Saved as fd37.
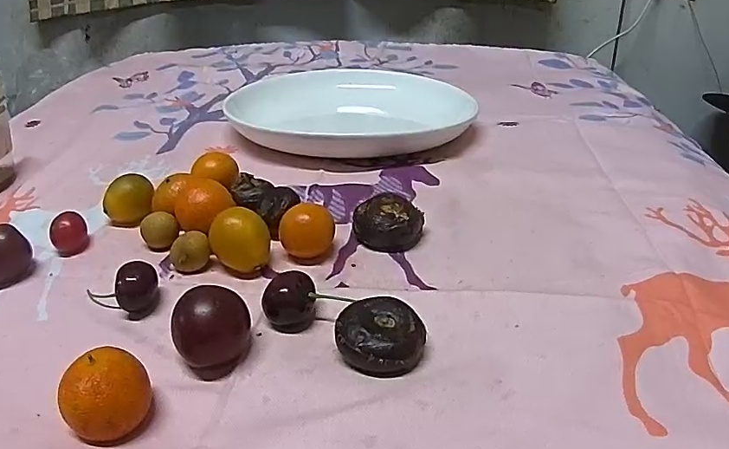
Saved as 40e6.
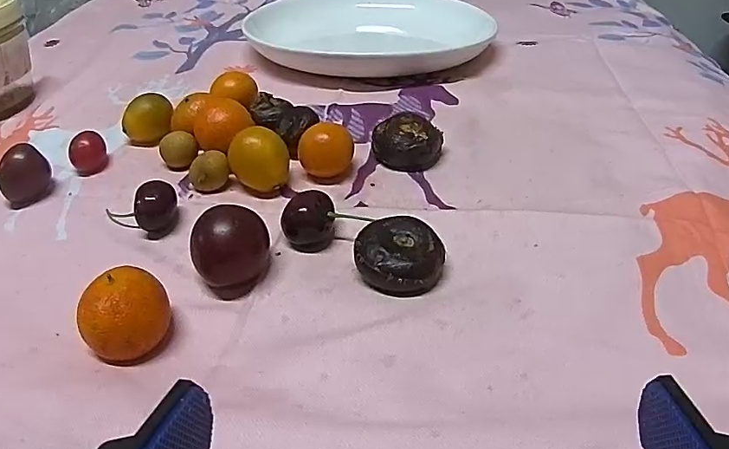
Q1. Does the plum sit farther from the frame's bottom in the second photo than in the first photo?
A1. Yes.

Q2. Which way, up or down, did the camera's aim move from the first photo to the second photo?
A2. Down.

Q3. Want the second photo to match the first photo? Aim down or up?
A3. Up.

